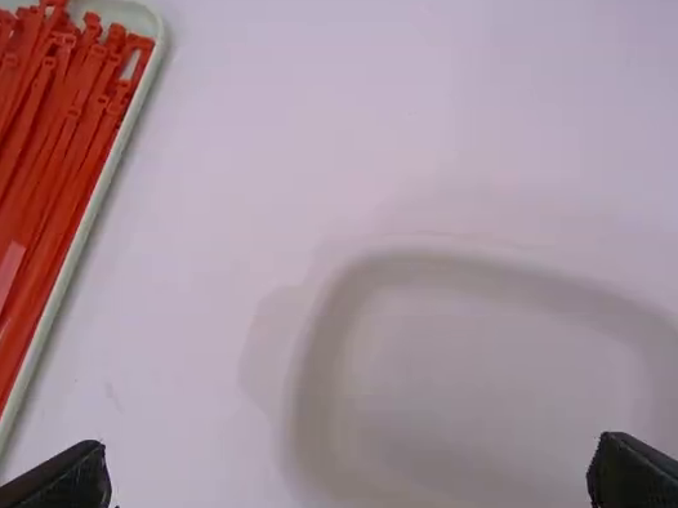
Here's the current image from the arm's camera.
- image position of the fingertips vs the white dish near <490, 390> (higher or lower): Lower.
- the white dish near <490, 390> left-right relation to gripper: Right.
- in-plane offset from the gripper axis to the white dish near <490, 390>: 7.2 cm right, then 9.4 cm down.
